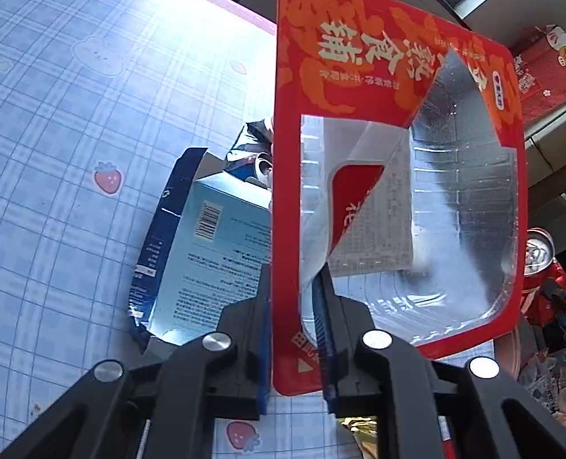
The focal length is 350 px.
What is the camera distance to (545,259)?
10.19 inches

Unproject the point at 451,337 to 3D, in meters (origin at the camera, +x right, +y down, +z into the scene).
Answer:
(0.071, 0.048, 0.133)

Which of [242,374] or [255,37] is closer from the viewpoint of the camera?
[242,374]

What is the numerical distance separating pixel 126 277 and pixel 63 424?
20.7 centimetres

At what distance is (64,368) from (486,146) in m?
0.28

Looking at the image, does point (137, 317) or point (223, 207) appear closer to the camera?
point (137, 317)

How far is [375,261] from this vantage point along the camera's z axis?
0.13m

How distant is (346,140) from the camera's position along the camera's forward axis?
11.3cm

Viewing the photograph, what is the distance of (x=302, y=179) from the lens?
108 millimetres

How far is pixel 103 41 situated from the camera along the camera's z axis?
0.31 m

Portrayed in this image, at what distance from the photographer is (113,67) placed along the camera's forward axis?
309 millimetres

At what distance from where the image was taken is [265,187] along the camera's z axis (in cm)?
31.3

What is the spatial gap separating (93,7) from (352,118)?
404 mm

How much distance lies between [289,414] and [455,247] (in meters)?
0.21

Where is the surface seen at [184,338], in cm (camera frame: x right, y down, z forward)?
(-6.6, 7.5, 22.3)

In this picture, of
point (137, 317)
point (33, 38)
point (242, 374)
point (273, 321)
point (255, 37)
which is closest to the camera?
point (242, 374)

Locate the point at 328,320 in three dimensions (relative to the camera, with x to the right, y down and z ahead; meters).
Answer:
(0.012, 0.024, 0.089)

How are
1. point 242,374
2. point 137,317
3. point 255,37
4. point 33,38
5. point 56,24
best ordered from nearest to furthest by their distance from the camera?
1. point 242,374
2. point 137,317
3. point 33,38
4. point 56,24
5. point 255,37

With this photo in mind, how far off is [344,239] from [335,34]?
0.237 ft

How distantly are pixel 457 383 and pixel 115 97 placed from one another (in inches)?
13.69

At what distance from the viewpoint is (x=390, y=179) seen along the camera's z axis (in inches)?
4.87

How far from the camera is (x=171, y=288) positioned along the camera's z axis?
0.24 metres
